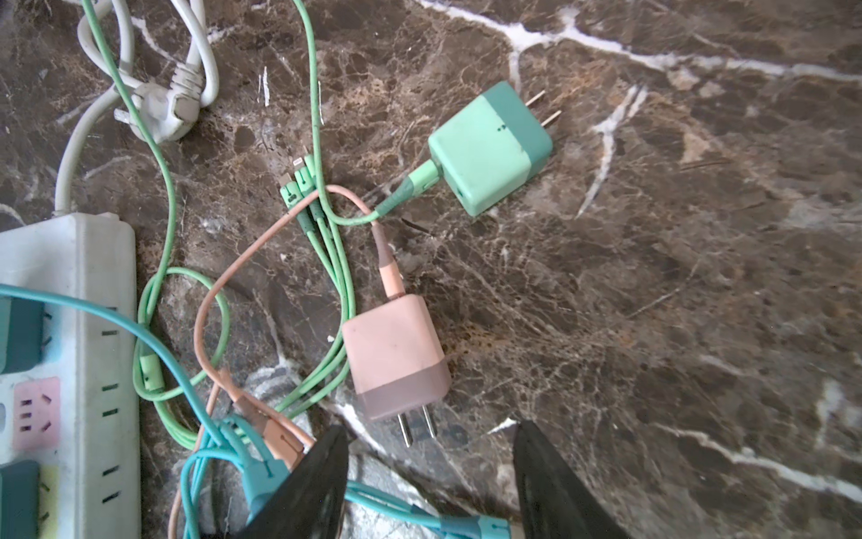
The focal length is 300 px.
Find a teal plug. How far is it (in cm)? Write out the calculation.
Pixel: (492, 147)
Edges: (445, 179), (534, 117)
Size in pixels = sqrt((534 - 445)^2 + (179 - 117)^2) = 108 px
Physical size: about 4.7 cm
Depth = focal length * physical size / size in pixels = 300 * 4.7 / 108 = 13.1 cm
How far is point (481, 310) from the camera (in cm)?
15.7
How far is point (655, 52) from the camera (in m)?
0.155
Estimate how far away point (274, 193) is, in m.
0.186
